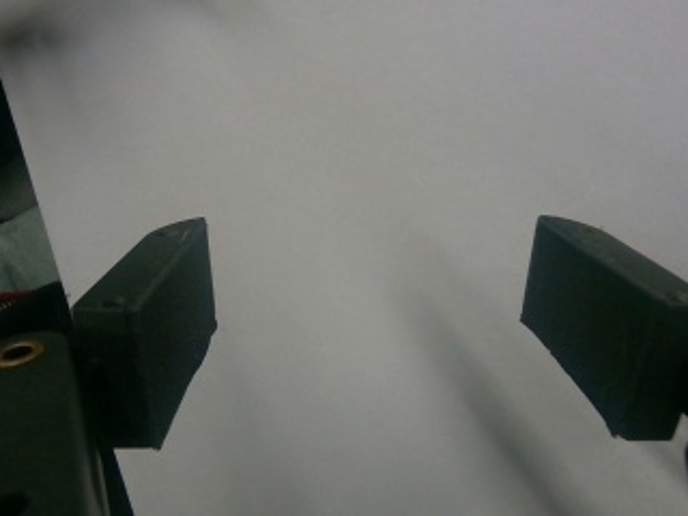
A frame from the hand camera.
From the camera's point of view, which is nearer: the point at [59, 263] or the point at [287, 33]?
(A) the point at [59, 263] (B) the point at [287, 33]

A

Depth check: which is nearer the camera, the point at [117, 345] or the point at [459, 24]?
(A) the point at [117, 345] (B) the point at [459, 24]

A

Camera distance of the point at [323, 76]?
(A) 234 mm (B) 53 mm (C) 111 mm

A

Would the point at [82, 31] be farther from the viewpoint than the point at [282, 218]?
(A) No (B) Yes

B

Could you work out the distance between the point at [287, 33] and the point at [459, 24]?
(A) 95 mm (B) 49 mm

A

